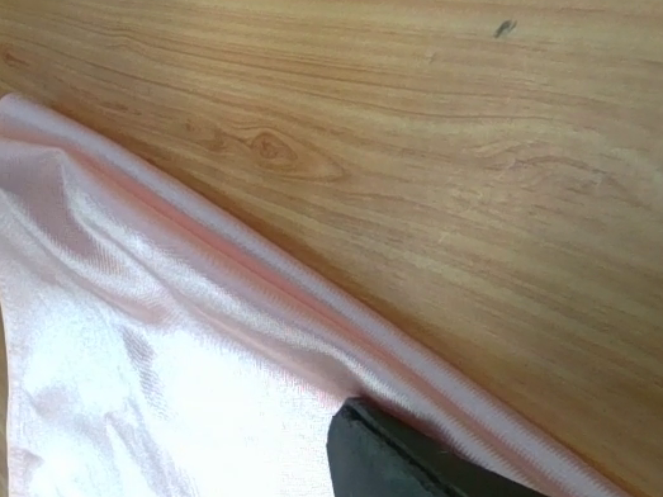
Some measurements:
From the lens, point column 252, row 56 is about 166 millimeters away.
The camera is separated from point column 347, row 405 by 143 millimeters.
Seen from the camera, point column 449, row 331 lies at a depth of 138 millimeters.
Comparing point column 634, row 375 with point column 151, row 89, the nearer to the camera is point column 634, row 375.
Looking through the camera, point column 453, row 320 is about 137 millimeters away.
